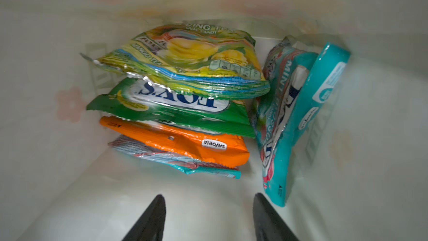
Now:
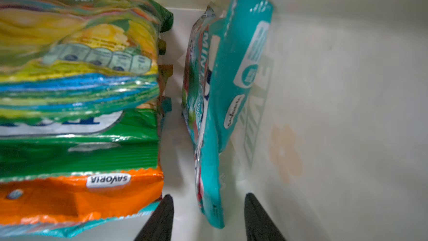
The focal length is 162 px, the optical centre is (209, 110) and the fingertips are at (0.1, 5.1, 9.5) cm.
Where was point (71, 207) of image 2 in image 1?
[197, 152]
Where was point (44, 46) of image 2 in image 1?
[200, 59]
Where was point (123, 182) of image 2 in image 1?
[222, 148]
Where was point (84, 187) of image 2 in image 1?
[201, 145]
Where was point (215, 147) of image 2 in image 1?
[290, 141]
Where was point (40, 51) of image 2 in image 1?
[199, 62]
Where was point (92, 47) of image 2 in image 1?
[231, 63]
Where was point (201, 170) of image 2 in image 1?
[274, 157]
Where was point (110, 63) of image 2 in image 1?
[240, 72]
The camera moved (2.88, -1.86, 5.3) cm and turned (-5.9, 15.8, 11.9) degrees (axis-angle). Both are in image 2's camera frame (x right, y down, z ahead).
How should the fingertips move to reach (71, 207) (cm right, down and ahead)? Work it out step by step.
Match in image 1: (197, 152)
Lens distortion: small
Corrected for the turn = (197, 152) rotated by (5.9, -15.8, -11.9) degrees = (159, 143)
Parallax in x = 159 - 71 = 88 px
Pixels from centre = 159 - 209 = -50 px
Depth = (focal length * move right - pixels from centre * move ahead) / parallax = (162 * 2.88 - (-50) * 5.3) / 88 = (466.56 - (-265)) / 88 = 731.56 / 88 = 8.3 cm
Right of the camera: about -7.1 cm
Down from the camera: about 4.6 cm
From the fingertips = (right, down, depth) - fingertips = (-7.1, 4.6, 8.3) - (0.1, 5.1, 9.5) = (-7.2, -0.5, -1.2) cm
Between the fingers? no
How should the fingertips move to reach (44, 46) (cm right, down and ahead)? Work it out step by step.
Match in image 1: (200, 59)
Lens distortion: small
Corrected for the turn = (200, 59) rotated by (5.9, -15.8, -11.9) degrees = (139, 44)
Parallax in x = 139 - 44 = 95 px
Pixels from centre = 139 - 209 = -70 px
Depth = (focal length * move right - pixels from centre * move ahead) / parallax = (162 * 2.88 - (-70) * 5.3) / 95 = (466.56 - (-371)) / 95 = 837.56 / 95 = 8.8 cm
Right of the camera: about -9.0 cm
Down from the camera: about -3.2 cm
From the fingertips = (right, down, depth) - fingertips = (-9.0, -3.2, 8.8) - (0.1, 5.1, 9.5) = (-9.1, -8.3, -0.7) cm
Between the fingers? no
